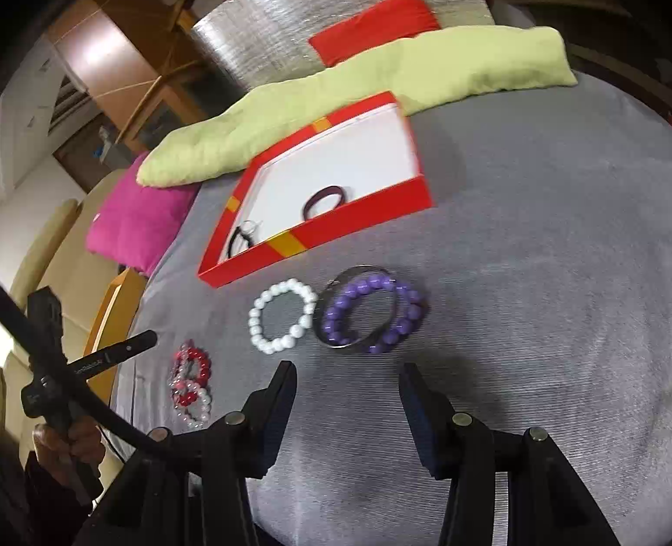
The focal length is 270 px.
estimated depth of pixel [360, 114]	14.3 in.
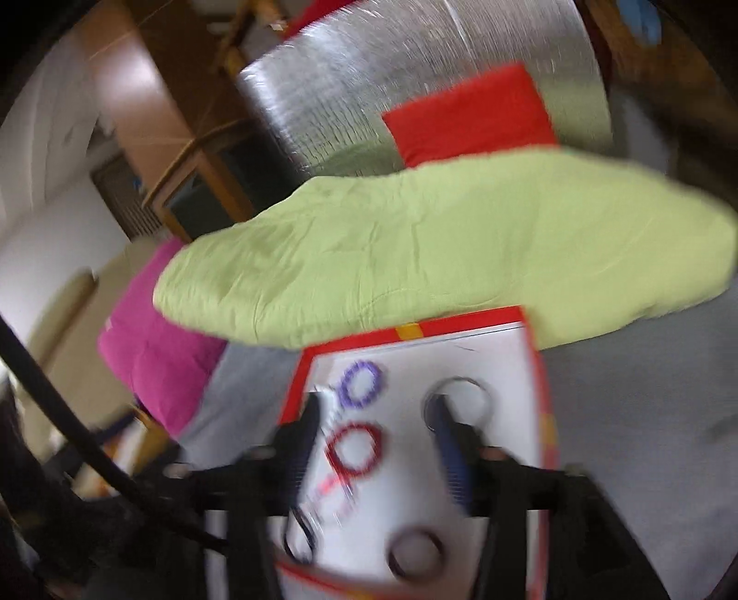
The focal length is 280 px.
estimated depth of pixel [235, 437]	13.2 in.
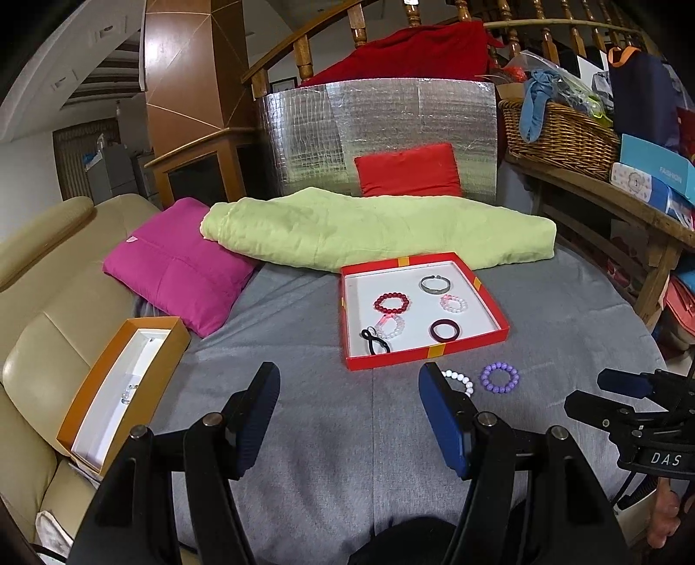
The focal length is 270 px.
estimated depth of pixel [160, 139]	29.8 in.
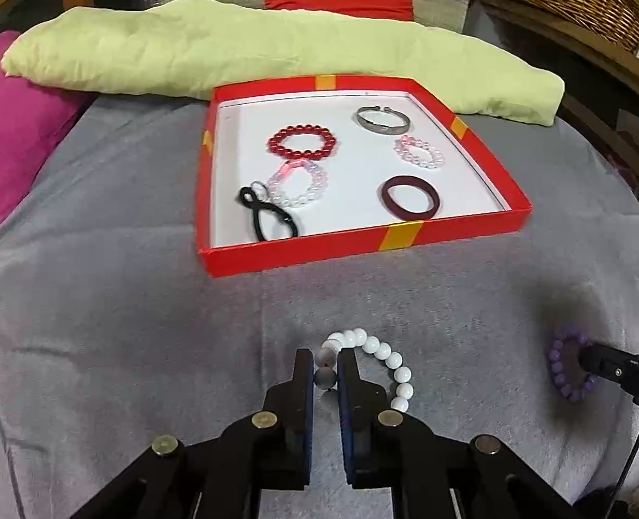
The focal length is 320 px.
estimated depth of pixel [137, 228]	9.0 in.
